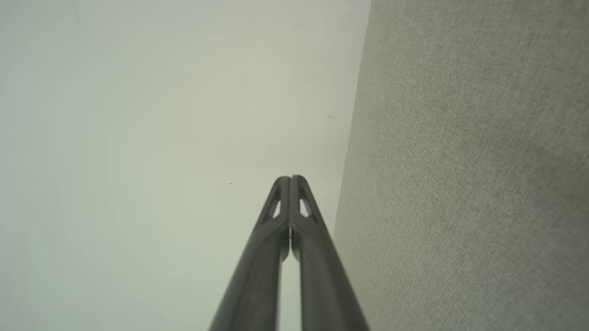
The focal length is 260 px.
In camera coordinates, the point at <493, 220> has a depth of 14.8 cm.
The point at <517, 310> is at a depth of 13.0 cm.
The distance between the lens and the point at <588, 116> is 10.4 cm.
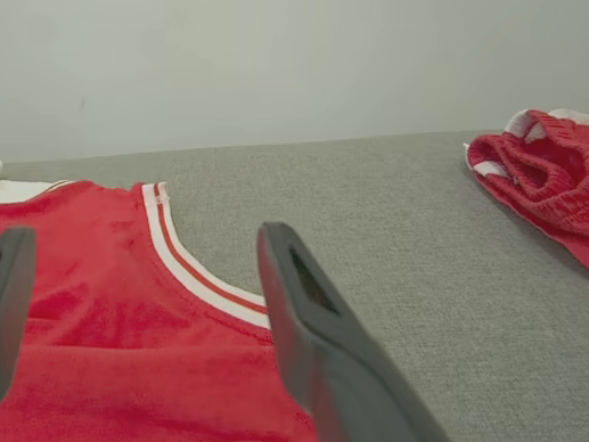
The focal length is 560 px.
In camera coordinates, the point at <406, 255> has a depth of 32.5 cm.
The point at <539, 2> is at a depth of 62.6 cm.
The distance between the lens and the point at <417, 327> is 27.6 cm.
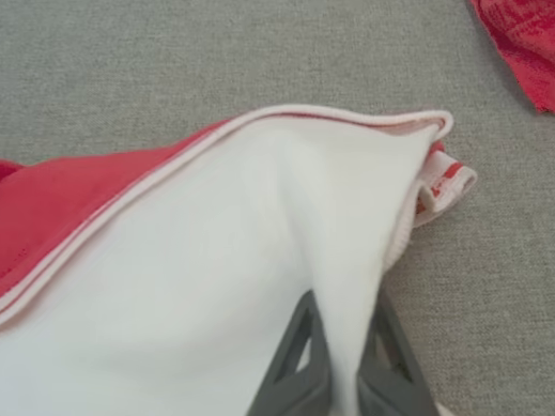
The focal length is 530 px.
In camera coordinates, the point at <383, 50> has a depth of 23.4 cm.
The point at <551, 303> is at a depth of 15.1 cm.
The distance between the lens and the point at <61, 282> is 15.7 cm.
